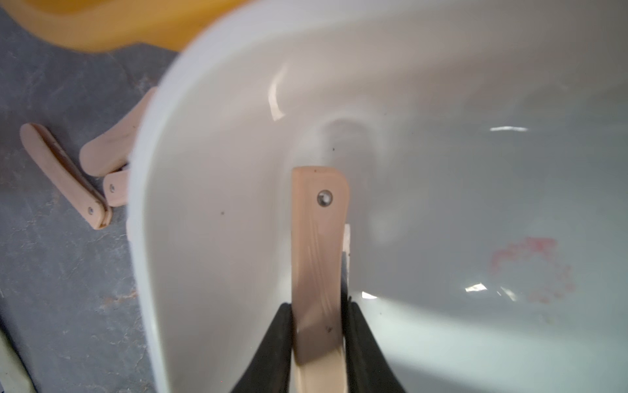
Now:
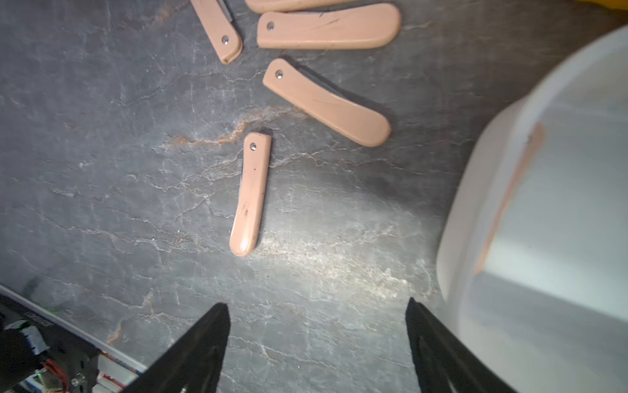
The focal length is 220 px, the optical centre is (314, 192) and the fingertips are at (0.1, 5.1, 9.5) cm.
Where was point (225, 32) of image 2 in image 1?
[89, 204]
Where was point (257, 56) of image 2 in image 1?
[124, 212]
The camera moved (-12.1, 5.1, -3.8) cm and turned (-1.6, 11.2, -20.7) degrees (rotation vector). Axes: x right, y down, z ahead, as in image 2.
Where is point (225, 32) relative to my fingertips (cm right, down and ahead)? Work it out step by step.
Same point in image 1: (89, 204)
Lens distortion: small
Without the rotation = (89, 204) rotated by (1.6, -11.2, 20.7) degrees = (-8, 89)
Disparity in x = -8 − 225 = -233 px
Pixels from centre = -8 − 314 = -322 px
Depth = (focal length × move right − pixels from centre × move ahead) ÷ disparity = (220 × (-12.1) − (-322) × (-3.8)) ÷ (-233) = (-2662 − 1223.6) ÷ (-233) = -3885.6 ÷ (-233) = 16.7 cm
Right of the camera ≈ -6.7 cm
Down from the camera ≈ -11.3 cm
Offset = (right, down, depth) − fingertips = (-6.7, -11.3, 16.7) − (0.1, 5.1, 9.5) = (-6.8, -16.4, 7.2) cm
Between the fingers? no
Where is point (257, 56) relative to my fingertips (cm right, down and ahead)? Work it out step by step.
Same point in image 1: (124, 212)
Lens distortion: small
Without the rotation = (124, 212) rotated by (1.6, -11.2, 20.7) degrees = (41, 117)
Disparity in x = 41 − 257 = -216 px
Pixels from centre = 41 − 314 = -273 px
Depth = (focal length × move right − pixels from centre × move ahead) ÷ disparity = (220 × (-12.1) − (-273) × (-3.8)) ÷ (-216) = (-2662 − 1037.4) ÷ (-216) = -3699.4 ÷ (-216) = 17.1 cm
Right of the camera ≈ -4.4 cm
Down from the camera ≈ -9.8 cm
Offset = (right, down, depth) − fingertips = (-4.4, -9.8, 17.1) − (0.1, 5.1, 9.5) = (-4.5, -14.9, 7.6) cm
Between the fingers? no
